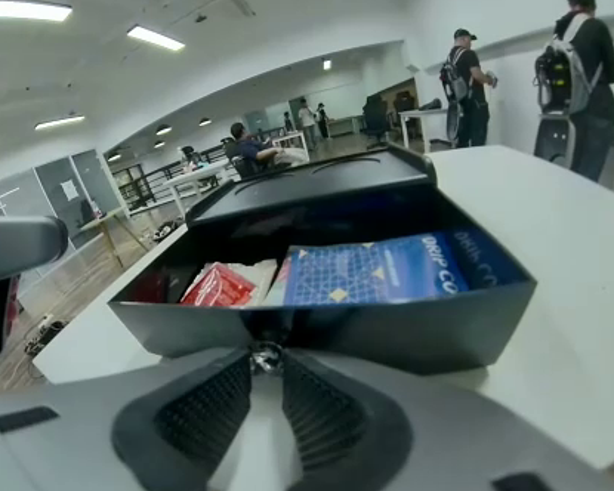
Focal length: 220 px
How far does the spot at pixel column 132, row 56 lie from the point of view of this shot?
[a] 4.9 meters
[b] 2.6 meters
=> [b] 2.6 meters
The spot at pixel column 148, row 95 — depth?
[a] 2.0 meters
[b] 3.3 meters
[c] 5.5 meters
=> [b] 3.3 meters
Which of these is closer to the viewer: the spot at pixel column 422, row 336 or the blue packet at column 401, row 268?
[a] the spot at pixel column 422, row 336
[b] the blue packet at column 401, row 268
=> [a] the spot at pixel column 422, row 336
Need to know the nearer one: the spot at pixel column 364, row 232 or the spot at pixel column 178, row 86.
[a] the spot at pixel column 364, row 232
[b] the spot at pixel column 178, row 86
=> [a] the spot at pixel column 364, row 232
